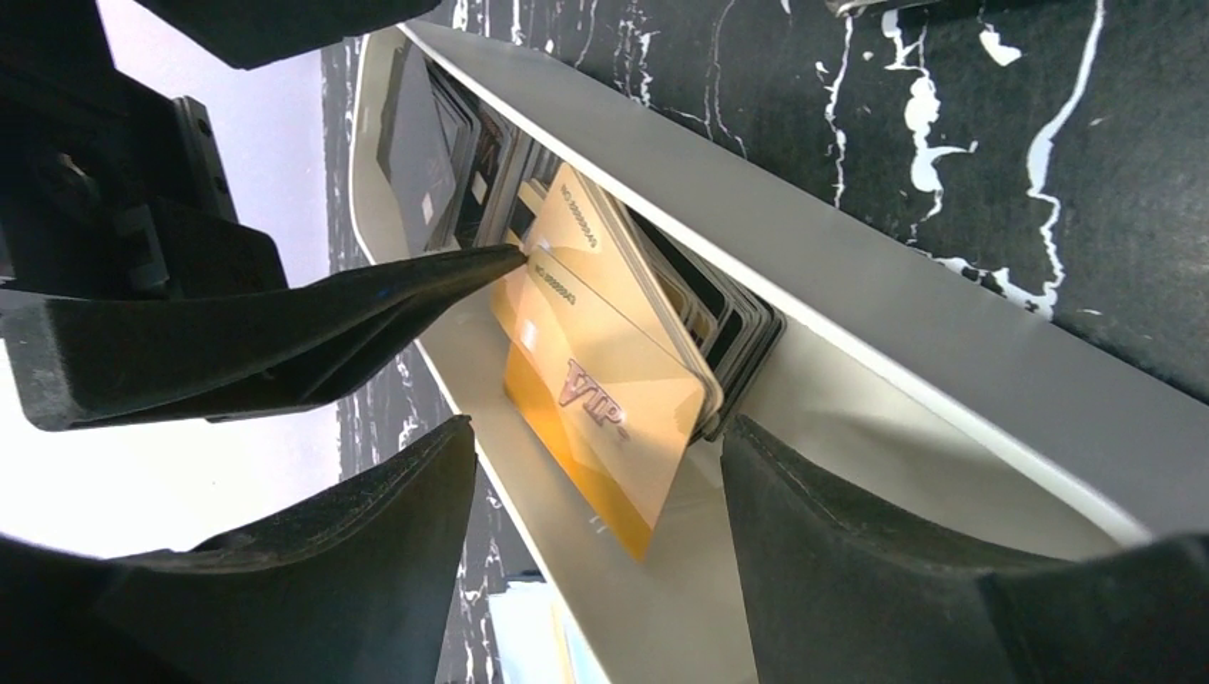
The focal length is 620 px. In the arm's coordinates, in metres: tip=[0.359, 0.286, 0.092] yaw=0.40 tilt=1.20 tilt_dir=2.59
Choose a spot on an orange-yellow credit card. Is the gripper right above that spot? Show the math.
Orange-yellow credit card: pixel (606, 395)
Going straight down, the gripper lands at: (625, 416)
Offset right in the image ≈ -0.008 m
Offset up in the image ≈ 0.004 m
Image right, in the arm's axes = (cos(yaw), sin(yaw)) = (cos(0.40), sin(0.40)) = (0.921, 0.389)
Image up, in the arm's axes = (-sin(yaw), cos(yaw)) = (-0.389, 0.921)
Move = offset right × image right + offset up × image up = -0.008 × (0.921, 0.389) + 0.004 × (-0.389, 0.921) = (-0.009, 0.001) m
New position = tip + move = (0.359, 0.286) + (-0.009, 0.001) = (0.350, 0.287) m
Length of the move = √((-0.009)² + 0.001²) = 0.009 m
Lined up (within 0.02 m)? 0.009 < 0.02, so yes
